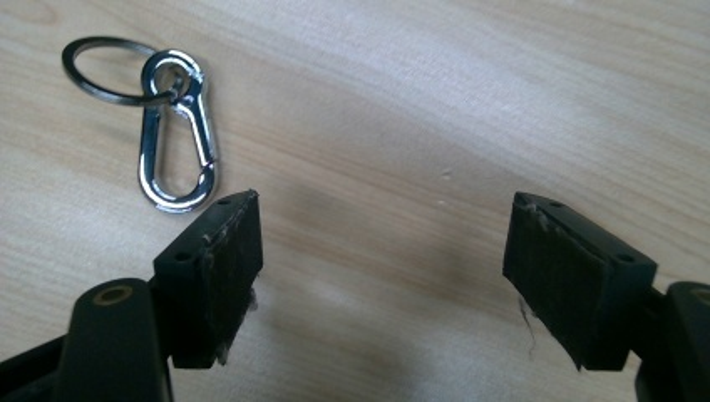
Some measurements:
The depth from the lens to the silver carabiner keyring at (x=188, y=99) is 110 mm.
